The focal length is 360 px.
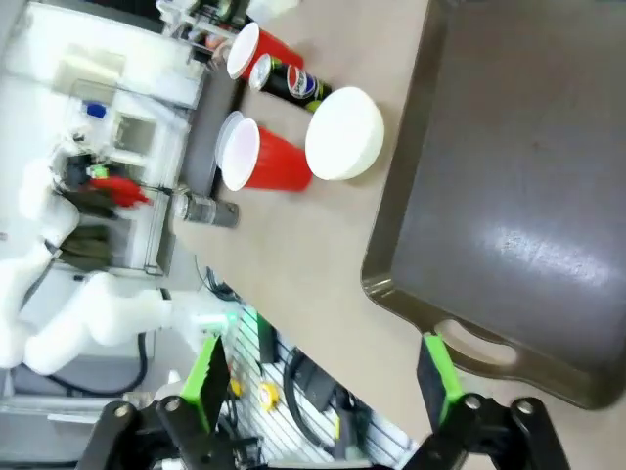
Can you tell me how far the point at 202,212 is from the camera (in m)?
0.627

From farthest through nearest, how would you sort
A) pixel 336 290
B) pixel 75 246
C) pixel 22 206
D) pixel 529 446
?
pixel 75 246 > pixel 22 206 > pixel 336 290 > pixel 529 446

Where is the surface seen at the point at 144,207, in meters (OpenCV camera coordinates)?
(-1.891, -0.389, 3.552)

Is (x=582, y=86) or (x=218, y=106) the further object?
(x=218, y=106)

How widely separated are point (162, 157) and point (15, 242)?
6.309ft

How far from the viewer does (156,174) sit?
351.1 centimetres

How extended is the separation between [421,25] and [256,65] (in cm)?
23.2

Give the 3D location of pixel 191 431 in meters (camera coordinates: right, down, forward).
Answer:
(-0.033, 0.050, 0.081)

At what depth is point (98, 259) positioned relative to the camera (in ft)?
11.029

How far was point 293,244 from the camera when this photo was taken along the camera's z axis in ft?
1.720

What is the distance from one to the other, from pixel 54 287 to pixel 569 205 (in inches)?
173.49

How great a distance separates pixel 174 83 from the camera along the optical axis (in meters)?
3.195

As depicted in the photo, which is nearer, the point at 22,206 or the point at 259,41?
the point at 259,41

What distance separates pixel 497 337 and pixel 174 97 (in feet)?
12.296

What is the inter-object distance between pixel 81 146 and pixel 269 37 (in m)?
0.579

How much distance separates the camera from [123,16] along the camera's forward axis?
256.3 centimetres

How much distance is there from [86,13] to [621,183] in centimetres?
387.0

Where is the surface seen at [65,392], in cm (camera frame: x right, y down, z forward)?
(-316.1, 186.8, 336.5)

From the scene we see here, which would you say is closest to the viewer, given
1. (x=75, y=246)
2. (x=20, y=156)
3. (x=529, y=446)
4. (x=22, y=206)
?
(x=529, y=446)

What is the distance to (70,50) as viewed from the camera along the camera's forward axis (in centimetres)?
243.1

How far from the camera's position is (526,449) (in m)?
0.071

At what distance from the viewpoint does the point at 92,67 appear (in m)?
2.636
